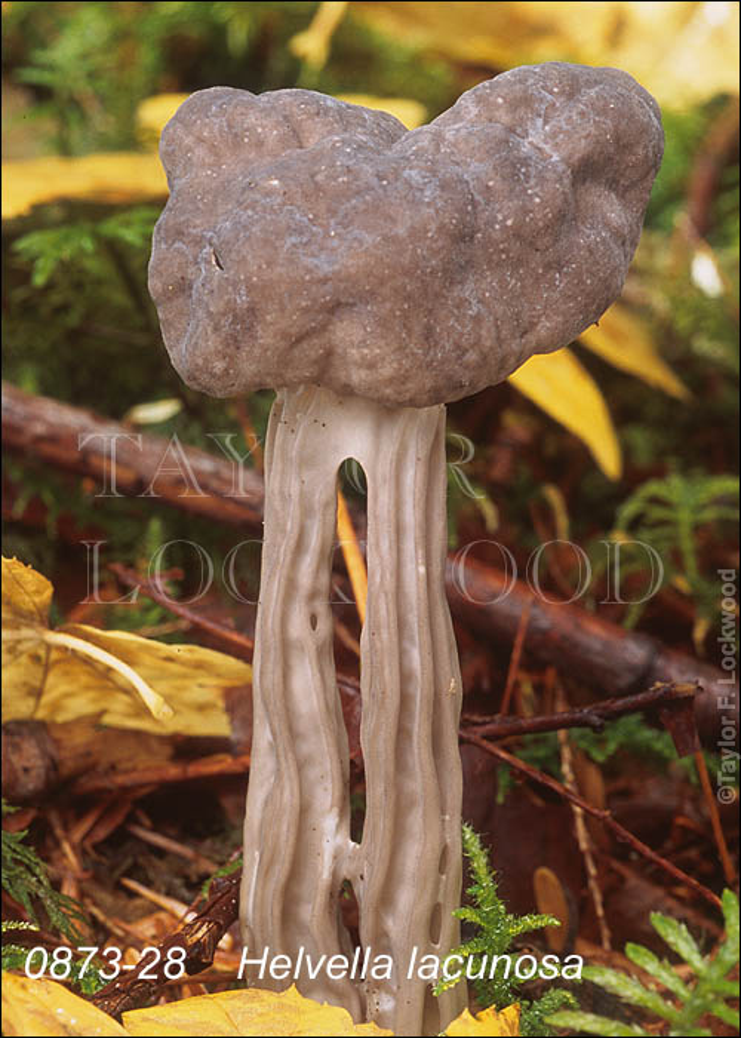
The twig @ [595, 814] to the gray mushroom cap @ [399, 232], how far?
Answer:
2.4 in
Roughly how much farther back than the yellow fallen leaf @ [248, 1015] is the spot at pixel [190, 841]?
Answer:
2.0 in
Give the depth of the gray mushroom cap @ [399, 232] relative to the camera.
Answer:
5.1 in
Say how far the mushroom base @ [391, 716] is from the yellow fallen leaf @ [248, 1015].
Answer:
1.1 in
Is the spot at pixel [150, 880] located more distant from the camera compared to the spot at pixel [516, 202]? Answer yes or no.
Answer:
yes
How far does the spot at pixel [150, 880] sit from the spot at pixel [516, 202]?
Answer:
3.3 in
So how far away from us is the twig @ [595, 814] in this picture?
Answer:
6.2 in
